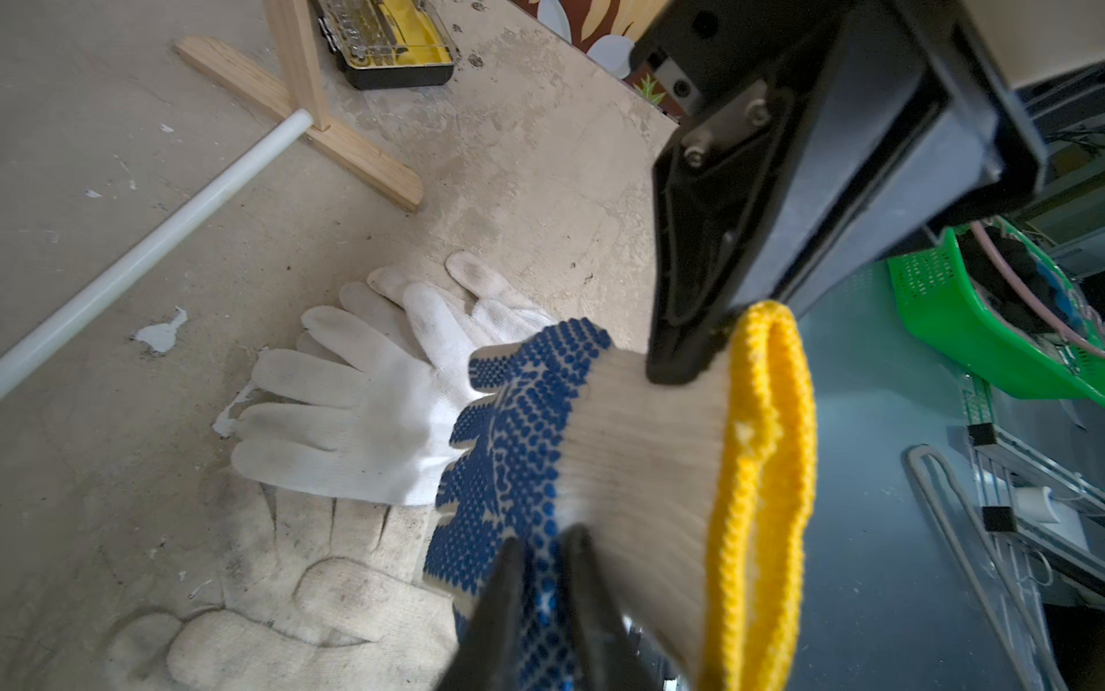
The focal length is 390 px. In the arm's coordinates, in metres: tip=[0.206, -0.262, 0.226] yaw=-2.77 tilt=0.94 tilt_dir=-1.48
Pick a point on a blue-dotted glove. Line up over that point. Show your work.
Blue-dotted glove: pixel (496, 493)
Spot straight below the gripper: (548, 558)
Offset right in the picture ≈ -0.011 m
Offset up in the picture ≈ 0.015 m
Picture right, in the arm's axes = (cos(yaw), sin(yaw)) = (cos(-2.77), sin(-2.77)) = (-0.932, -0.363)
Picture up, in the arm's axes = (-sin(yaw), cos(yaw)) = (0.363, -0.932)
Move = offset right × picture right + offset up × picture up = -0.011 × (-0.932, -0.363) + 0.015 × (0.363, -0.932) = (0.016, -0.010) m
Goal = tip + move = (0.206, -0.262) + (0.016, -0.010) = (0.222, -0.272) m
Length of the move = √(0.016² + (-0.010)²) = 0.019 m
Already lined up (within 0.02 m)? 0.019 < 0.02, so yes
